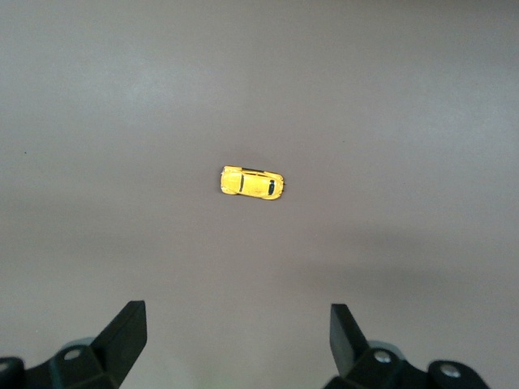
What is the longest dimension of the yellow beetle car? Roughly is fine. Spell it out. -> four inches
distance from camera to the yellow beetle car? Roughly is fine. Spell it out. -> twenty inches
